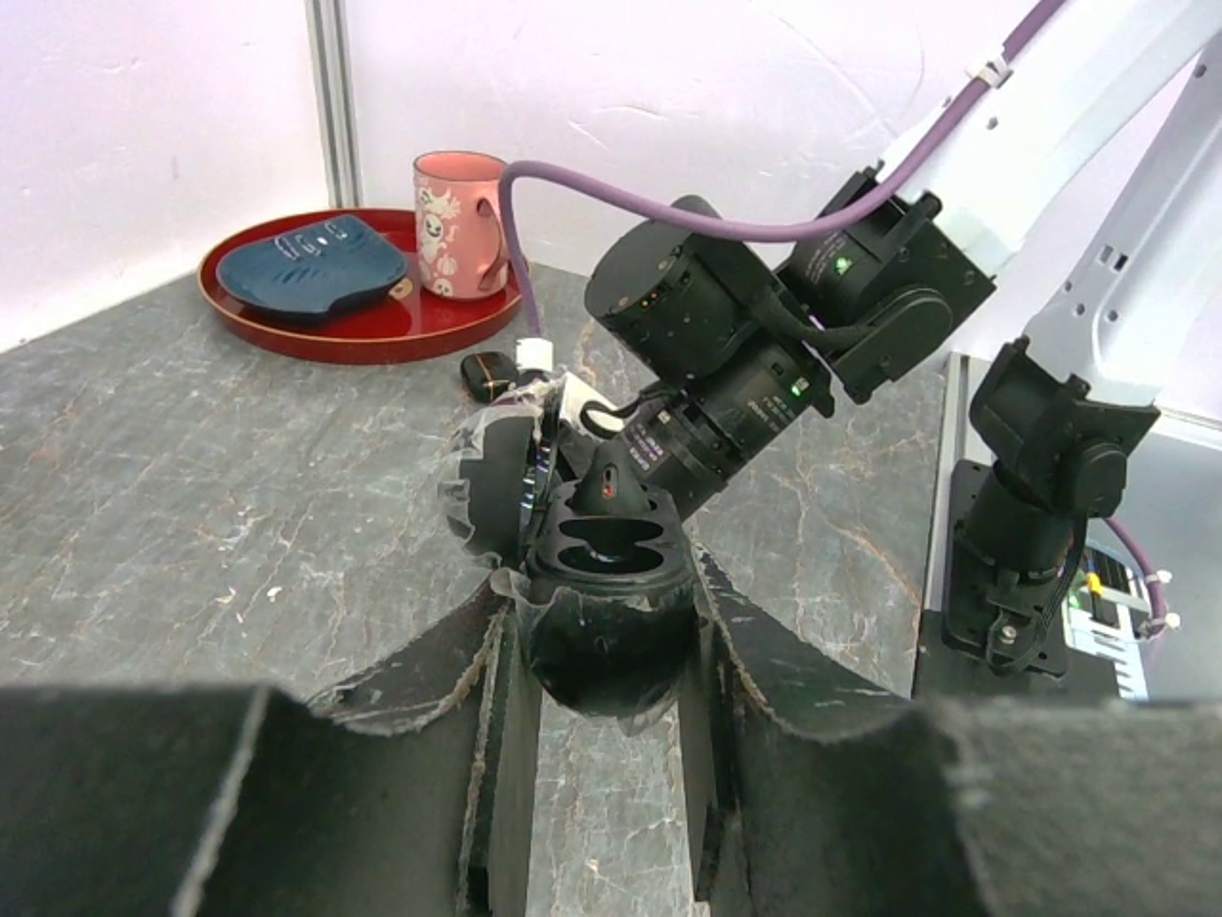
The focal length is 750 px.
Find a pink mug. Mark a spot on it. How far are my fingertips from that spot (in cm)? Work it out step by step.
Where the fingertips would meet: pixel (613, 554), depth ≈ 14.9 cm
Pink mug: pixel (461, 239), depth ≈ 67.6 cm
Ahead = object depth − fingertip depth = 67.6 − 14.9 = 52.7 cm
Right of the fingertips ≈ -14.4 cm
Down from the fingertips ≈ -21.9 cm
Straight-line distance = √(ahead² + right² + down²) = √(52.7² + (-14.4)² + (-21.9)²) = 58.9 cm
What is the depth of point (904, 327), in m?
0.31
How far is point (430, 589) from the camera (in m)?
0.44
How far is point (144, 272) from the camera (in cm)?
70.6
